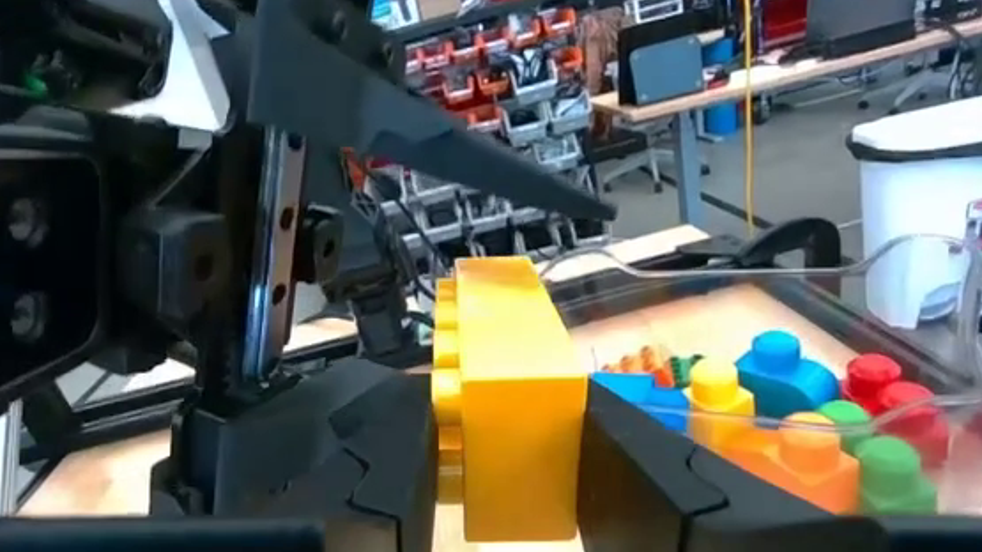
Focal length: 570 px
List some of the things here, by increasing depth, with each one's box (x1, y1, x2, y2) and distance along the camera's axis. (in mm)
- green toy block: [856, 435, 938, 515], 272 mm
- orange toy block: [722, 412, 860, 513], 283 mm
- red toy block: [878, 380, 948, 469], 286 mm
- green toy block: [817, 400, 874, 456], 304 mm
- orange toy block: [688, 357, 754, 453], 330 mm
- red toy block: [842, 354, 902, 416], 337 mm
- blue toy block: [736, 331, 839, 419], 344 mm
- clear plastic bin: [508, 58, 557, 106], 1982 mm
- clear plastic bin: [549, 90, 593, 134], 2003 mm
- clear plastic bin: [503, 104, 549, 147], 2043 mm
- clear plastic bin: [533, 134, 582, 172], 2056 mm

